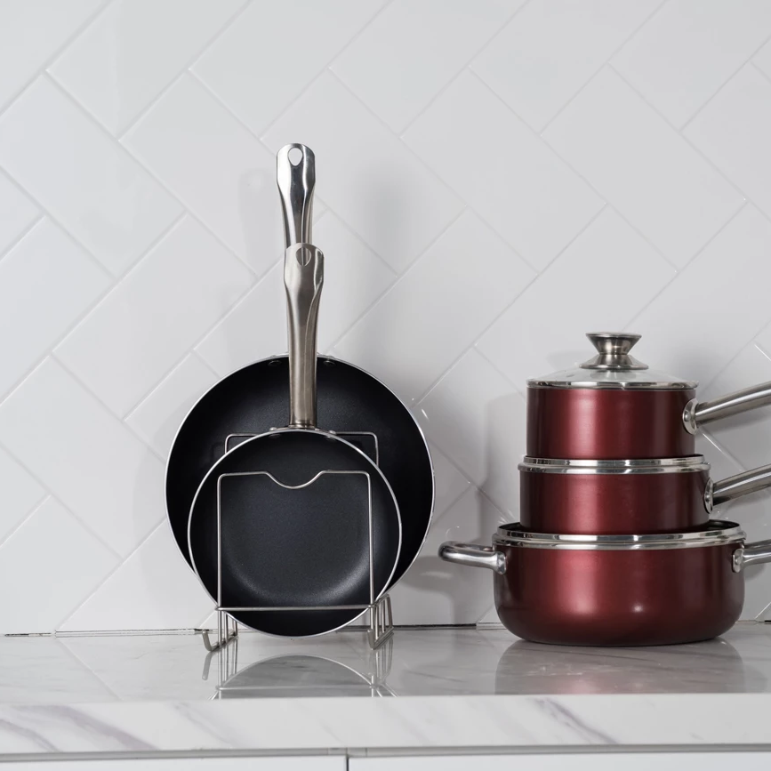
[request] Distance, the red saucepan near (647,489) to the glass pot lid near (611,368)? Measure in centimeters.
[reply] 12.1 centimeters.
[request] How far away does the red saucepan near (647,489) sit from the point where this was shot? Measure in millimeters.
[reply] 1522 millimeters.
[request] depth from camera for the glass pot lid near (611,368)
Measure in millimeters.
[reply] 1548 millimeters.
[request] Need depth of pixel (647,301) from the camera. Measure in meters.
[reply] 1.708 meters.
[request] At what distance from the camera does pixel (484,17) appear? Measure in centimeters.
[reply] 170.3 centimeters.
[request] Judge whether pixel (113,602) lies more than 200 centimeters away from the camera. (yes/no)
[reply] No.
